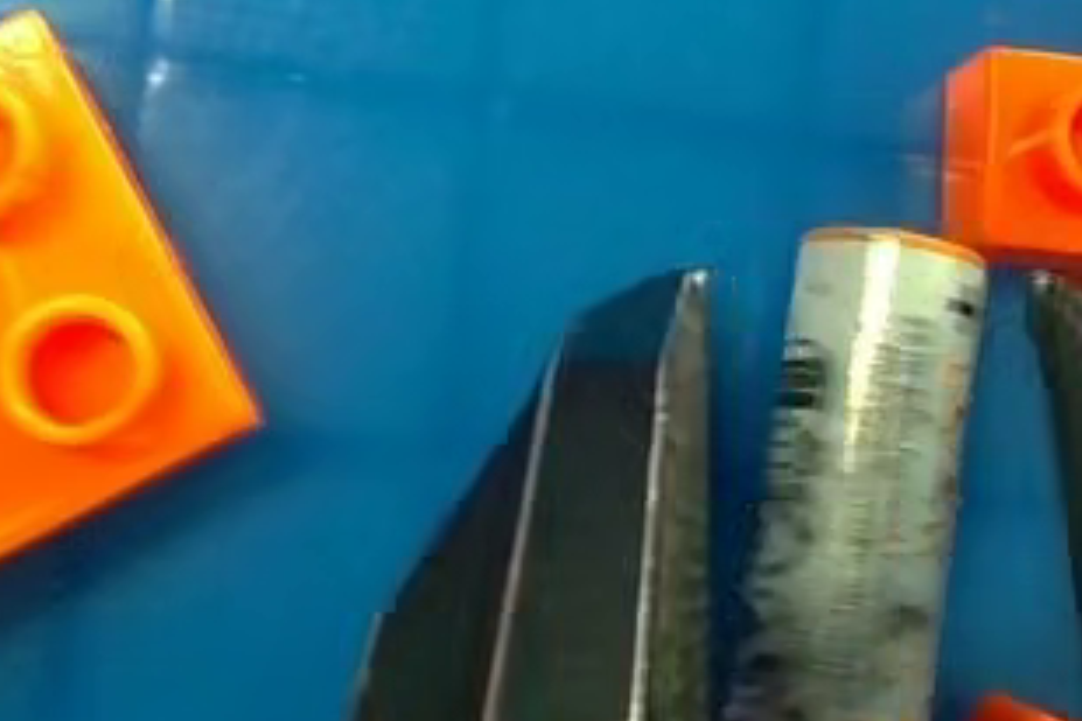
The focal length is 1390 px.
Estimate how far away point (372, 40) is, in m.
0.111
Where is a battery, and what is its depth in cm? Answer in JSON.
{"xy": [828, 712], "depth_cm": 9.8}
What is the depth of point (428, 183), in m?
0.110
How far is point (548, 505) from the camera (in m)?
0.072
